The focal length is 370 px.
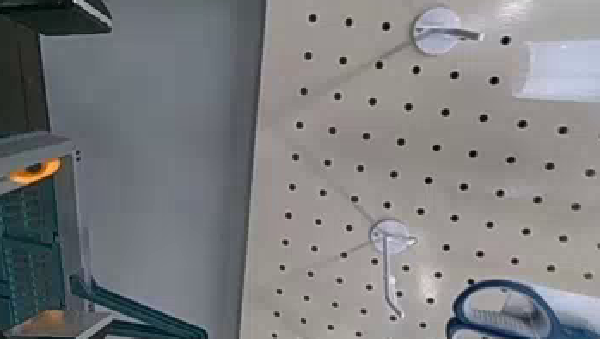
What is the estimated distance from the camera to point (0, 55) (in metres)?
0.362

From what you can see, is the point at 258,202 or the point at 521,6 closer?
the point at 521,6

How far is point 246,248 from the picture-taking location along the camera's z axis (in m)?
0.374

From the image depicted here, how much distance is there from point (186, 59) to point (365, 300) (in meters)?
0.293

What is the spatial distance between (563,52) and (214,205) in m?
0.330

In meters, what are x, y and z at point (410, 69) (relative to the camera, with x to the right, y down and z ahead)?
(0.086, -0.078, 0.294)

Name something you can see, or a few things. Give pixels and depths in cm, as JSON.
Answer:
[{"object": "crate", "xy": [21, 224], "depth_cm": 29.6}]

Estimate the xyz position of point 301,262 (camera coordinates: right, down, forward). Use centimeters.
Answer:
(0.1, 9.1, 36.5)

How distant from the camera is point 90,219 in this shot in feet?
1.473

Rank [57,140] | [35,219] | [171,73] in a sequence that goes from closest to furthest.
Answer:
1. [57,140]
2. [35,219]
3. [171,73]

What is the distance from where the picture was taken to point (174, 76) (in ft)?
1.216

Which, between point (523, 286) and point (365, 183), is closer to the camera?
point (523, 286)

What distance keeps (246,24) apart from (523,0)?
22.0cm

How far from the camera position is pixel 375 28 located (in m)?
0.290

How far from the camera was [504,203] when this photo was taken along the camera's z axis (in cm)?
30.9

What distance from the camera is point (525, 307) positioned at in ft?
0.808

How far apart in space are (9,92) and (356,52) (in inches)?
13.87

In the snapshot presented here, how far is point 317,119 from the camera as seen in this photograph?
1.050ft
